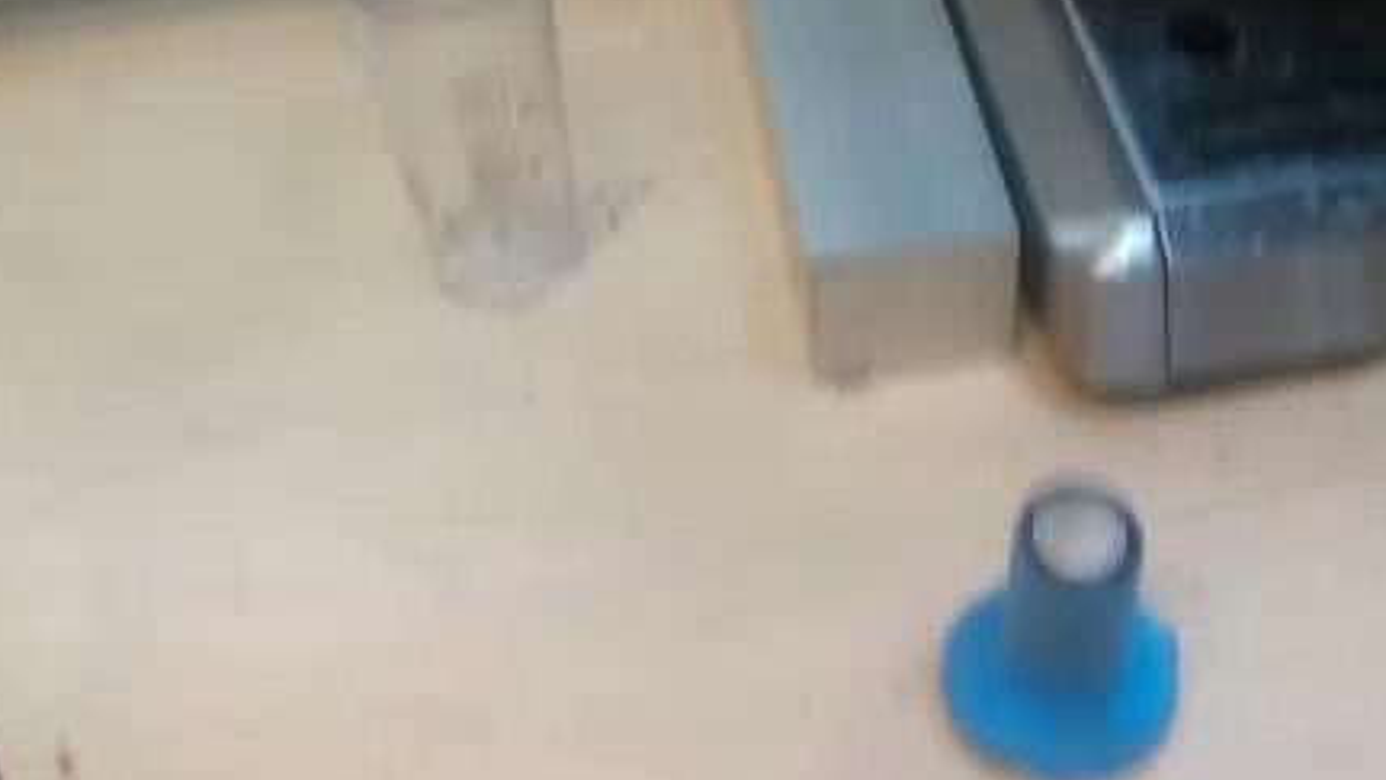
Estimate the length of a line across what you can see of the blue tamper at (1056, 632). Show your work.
Physical size: about 4.6 cm
Endpoints: (951, 632), (1169, 632)
Size in the image = 1169 - 951 = 218 px
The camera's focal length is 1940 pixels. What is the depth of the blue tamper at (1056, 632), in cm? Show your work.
Depth = focal length * physical size / size in the image = 1940 * 4.6 / 218 = 40.9 cm
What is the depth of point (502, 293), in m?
0.52
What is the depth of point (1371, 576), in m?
0.45
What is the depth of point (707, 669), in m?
0.44
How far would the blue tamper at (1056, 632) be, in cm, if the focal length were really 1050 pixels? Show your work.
Depth = focal length * physical size / size in the image = 1050 * 4.6 / 218 = 22.2 cm
